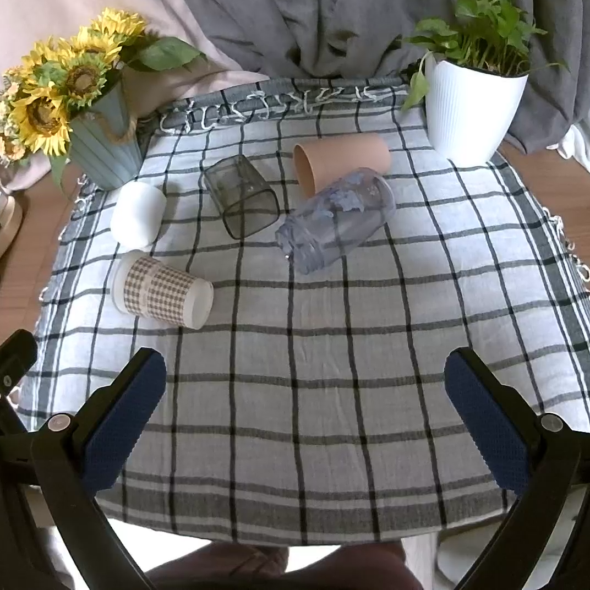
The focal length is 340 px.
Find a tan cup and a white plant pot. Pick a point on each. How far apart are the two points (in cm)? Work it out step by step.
Tan cup: pixel (344, 158), depth ≈ 37.6 cm
White plant pot: pixel (470, 117), depth ≈ 36.5 cm
Offset across the image ≈ 17.5 cm
Depth offset = 37.6 − 36.5 = 1.1 cm
Straight-line distance = √(offset across the image² + depth offset²) = √(17.5² + 1.1²) = 17.5 cm
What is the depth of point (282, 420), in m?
0.277
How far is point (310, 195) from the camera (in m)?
0.419
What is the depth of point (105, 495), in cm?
23.4
